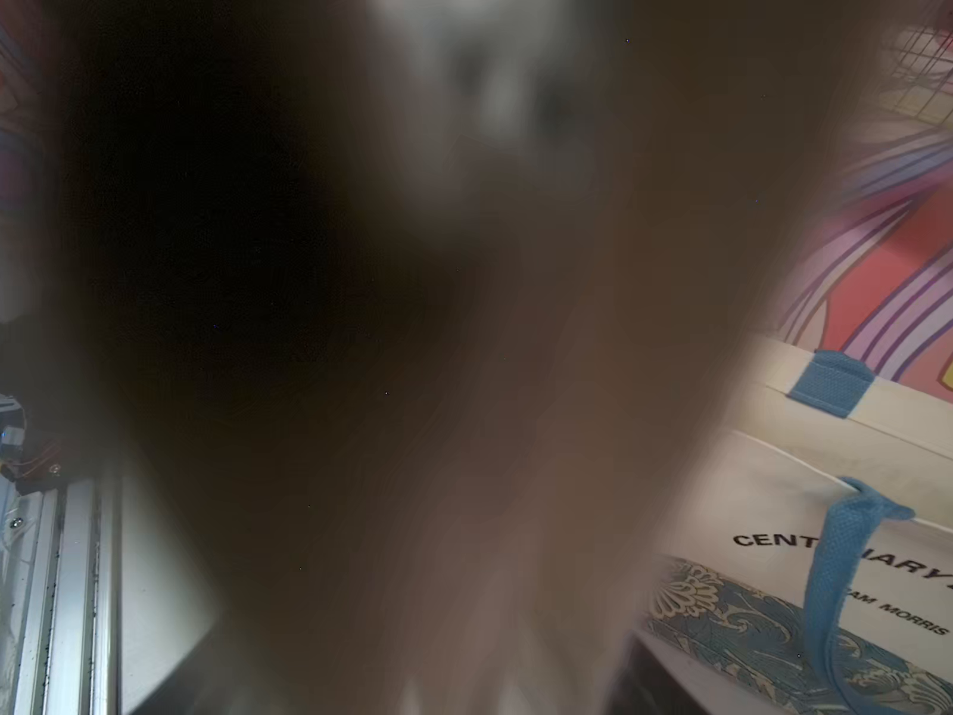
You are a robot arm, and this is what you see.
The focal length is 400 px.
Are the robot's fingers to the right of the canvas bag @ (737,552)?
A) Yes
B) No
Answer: B
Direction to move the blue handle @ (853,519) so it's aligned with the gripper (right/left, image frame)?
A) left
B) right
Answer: A
